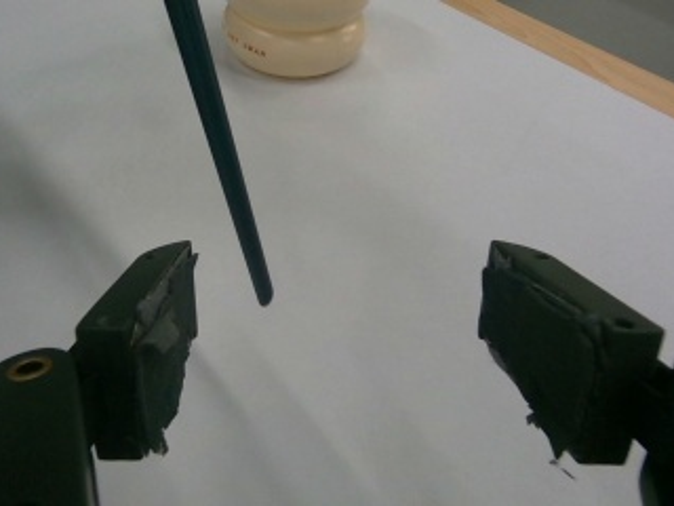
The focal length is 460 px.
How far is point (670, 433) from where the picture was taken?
0.222 ft

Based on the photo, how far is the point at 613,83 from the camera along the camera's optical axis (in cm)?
40.1

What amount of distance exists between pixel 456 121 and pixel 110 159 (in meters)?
0.214

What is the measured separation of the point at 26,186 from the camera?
0.744ft

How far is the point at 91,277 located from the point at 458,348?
163mm

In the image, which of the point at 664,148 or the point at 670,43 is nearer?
the point at 664,148

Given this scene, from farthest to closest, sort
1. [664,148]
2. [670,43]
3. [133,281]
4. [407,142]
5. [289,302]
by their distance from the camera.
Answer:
[670,43], [664,148], [407,142], [289,302], [133,281]

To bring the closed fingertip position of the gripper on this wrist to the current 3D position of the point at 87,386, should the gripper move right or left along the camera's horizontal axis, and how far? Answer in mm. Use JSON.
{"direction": "left", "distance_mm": 37}

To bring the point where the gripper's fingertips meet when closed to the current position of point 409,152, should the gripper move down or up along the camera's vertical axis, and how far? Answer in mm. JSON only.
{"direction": "up", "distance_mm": 66}

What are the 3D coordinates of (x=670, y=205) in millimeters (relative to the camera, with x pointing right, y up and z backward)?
(186, 27, -273)

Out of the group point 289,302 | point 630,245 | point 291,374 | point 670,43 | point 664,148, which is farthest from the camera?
point 670,43

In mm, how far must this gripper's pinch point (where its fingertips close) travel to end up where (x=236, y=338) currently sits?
90

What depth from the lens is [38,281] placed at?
192 millimetres

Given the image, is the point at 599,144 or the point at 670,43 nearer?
the point at 599,144

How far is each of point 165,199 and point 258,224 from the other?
5.2 centimetres

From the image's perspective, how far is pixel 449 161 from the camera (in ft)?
0.906

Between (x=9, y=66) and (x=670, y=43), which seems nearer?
(x=9, y=66)

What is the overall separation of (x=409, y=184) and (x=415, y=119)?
64mm

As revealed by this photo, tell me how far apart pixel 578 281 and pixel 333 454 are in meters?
0.112

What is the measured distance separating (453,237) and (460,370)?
73 mm

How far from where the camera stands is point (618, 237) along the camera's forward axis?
0.251m

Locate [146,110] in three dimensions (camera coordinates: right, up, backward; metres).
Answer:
(-0.120, 0.090, -0.278)

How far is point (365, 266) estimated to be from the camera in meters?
0.219

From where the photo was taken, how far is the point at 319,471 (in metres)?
0.159

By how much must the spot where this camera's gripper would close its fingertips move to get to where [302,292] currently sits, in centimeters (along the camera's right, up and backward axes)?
(-1.5, -1.1, -9.3)

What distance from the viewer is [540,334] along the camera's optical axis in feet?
0.277

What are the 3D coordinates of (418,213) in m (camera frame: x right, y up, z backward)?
(0.042, 0.020, -0.245)
